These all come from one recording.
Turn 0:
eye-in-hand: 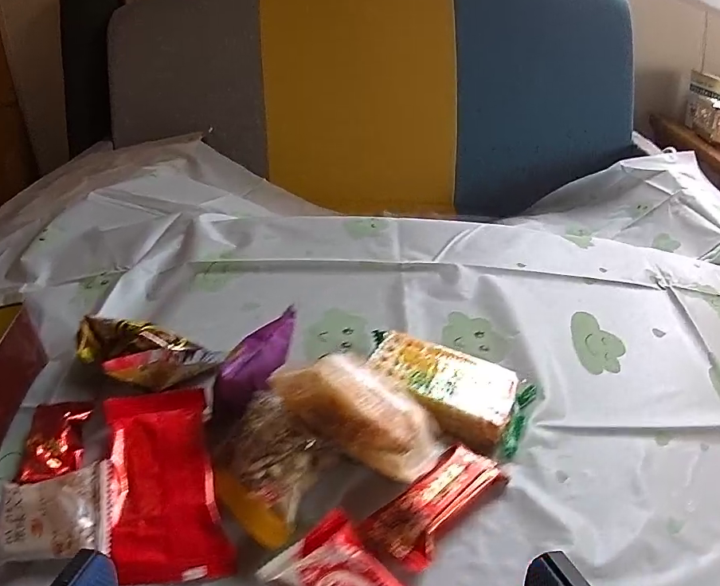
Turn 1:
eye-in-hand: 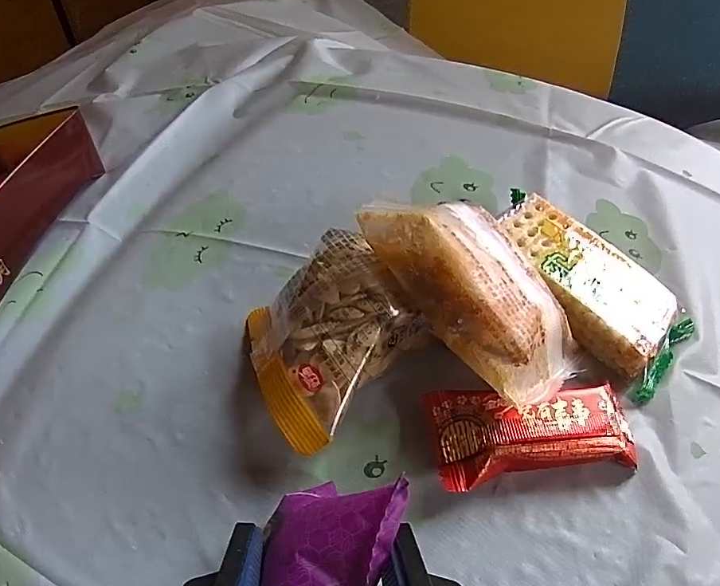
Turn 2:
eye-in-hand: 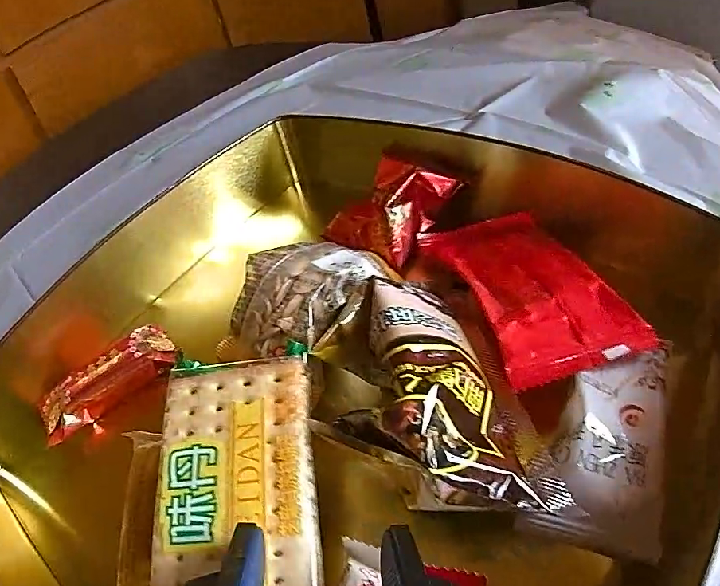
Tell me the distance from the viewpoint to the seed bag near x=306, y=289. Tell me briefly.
Roughly 199mm from the viewpoint.
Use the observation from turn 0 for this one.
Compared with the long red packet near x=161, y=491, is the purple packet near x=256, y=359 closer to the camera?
nope
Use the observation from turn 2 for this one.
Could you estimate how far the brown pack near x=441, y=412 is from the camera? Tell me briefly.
Looks like 131mm.
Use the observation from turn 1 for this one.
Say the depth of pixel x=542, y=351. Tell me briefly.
Estimated at 151mm.
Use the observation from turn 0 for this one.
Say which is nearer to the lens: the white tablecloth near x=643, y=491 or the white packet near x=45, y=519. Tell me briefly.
The white packet, by the look of it.
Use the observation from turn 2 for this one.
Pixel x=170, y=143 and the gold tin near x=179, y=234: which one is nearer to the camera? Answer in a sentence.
The gold tin near x=179, y=234 is the nearer one.
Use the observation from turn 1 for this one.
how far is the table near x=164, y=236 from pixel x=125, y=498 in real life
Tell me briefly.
Best guess: 138mm.
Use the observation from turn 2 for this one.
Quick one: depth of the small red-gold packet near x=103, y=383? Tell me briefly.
Roughly 205mm from the viewpoint.
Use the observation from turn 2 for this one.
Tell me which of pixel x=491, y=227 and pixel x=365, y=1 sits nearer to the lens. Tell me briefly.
Closer: pixel x=491, y=227
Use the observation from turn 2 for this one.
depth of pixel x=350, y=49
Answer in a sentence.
I'd estimate 573mm.
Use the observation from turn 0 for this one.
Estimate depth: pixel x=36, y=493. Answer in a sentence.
I'd say 194mm.
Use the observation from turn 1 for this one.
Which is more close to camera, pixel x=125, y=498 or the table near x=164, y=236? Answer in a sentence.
Pretty sure it's pixel x=125, y=498.
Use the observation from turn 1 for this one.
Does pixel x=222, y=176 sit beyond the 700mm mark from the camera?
nope
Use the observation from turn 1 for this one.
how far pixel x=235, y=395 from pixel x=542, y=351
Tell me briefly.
110mm or so.
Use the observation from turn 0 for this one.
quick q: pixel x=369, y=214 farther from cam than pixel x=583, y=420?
yep
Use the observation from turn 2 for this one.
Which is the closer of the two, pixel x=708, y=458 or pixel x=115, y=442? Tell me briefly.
Closer: pixel x=708, y=458
